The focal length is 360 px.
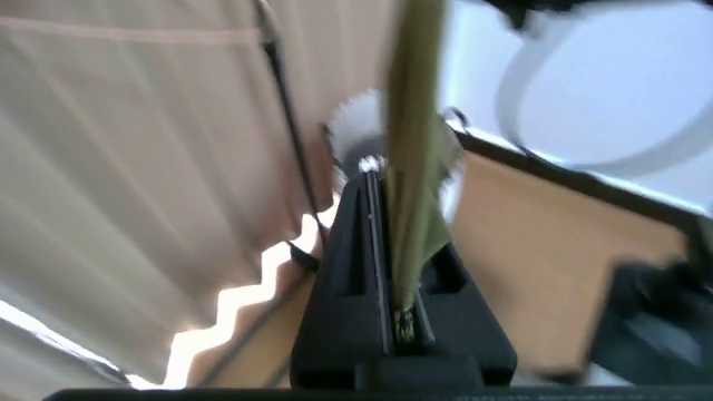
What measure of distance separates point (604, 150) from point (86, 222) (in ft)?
4.77

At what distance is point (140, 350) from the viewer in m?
0.93

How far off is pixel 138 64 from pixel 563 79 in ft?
3.86

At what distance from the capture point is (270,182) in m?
1.06

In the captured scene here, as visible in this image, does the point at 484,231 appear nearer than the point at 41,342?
No

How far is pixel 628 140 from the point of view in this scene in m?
1.15

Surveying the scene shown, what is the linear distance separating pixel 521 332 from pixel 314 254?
67.7 cm

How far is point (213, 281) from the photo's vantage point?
107.4cm

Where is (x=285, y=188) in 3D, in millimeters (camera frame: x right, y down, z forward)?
(-216, -33, 1126)

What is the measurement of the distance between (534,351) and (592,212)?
1.953 ft

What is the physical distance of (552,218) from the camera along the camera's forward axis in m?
1.29

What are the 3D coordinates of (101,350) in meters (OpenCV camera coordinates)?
(-0.584, 0.347, 0.830)

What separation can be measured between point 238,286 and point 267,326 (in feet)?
0.53

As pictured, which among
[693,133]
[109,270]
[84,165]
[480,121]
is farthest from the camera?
[480,121]

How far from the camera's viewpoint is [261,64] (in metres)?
0.86

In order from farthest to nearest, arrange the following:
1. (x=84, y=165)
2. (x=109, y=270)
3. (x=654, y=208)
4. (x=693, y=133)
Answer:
(x=654, y=208) > (x=693, y=133) > (x=109, y=270) > (x=84, y=165)

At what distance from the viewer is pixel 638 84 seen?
40.90 inches

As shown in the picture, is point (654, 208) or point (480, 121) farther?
point (480, 121)

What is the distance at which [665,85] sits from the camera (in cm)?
100.2

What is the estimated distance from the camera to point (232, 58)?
798mm

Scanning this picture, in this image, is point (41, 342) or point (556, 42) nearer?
point (41, 342)

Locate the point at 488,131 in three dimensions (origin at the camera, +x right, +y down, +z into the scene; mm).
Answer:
(529, -270, 1468)

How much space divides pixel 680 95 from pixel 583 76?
0.790ft
